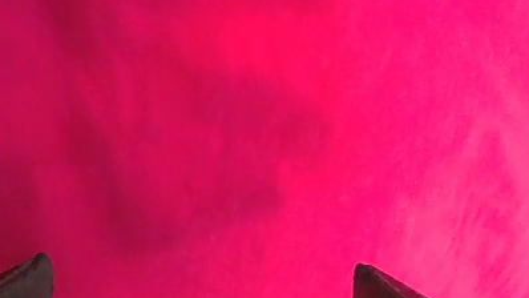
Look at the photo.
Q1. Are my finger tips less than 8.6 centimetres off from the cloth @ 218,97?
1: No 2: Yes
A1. 2

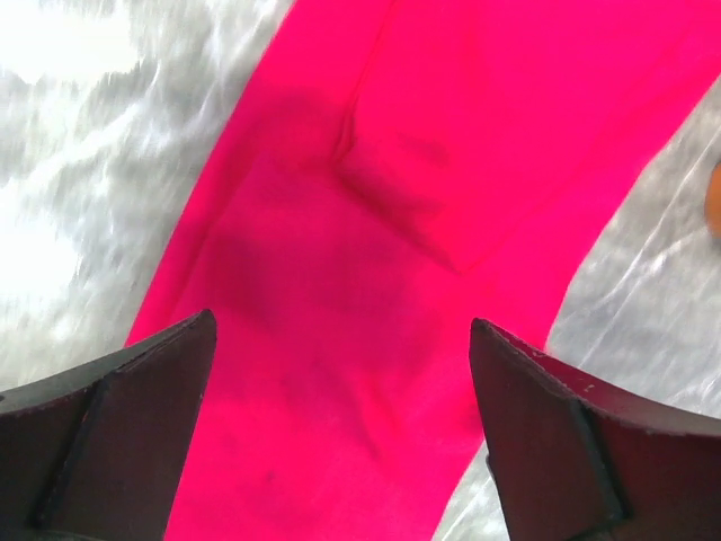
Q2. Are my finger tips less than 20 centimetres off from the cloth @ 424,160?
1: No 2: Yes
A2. 2

